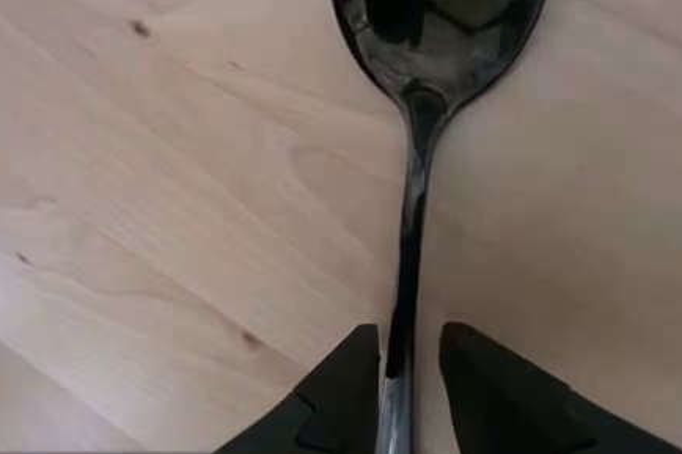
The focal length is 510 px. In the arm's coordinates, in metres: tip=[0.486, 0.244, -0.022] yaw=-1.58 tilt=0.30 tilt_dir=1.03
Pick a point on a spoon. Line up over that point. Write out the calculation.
Spoon: at (434, 27)
Going straight down, the gripper lands at: (420, 339)
Offset right in the picture ≈ 0.004 m
Offset up in the picture ≈ 0.058 m
Picture right, in the arm's axes = (cos(yaw), sin(yaw)) = (cos(-1.58), sin(-1.58)) = (-0.009, -1.000)
Picture up, in the arm's axes = (-sin(yaw), cos(yaw)) = (1.000, -0.009)
Move = offset right * picture right + offset up * picture up = 0.004 * (-0.009, -1.000) + 0.058 * (1.000, -0.009) = (0.058, -0.005) m
Target = tip + move = (0.486, 0.244) + (0.058, -0.005) = (0.544, 0.239) m
Length of the move = sqrt(0.058^2 + (-0.005)^2) = 0.058 m
Lined up before the move (within 0.02 m)? 0.058 >= 0.02, so no
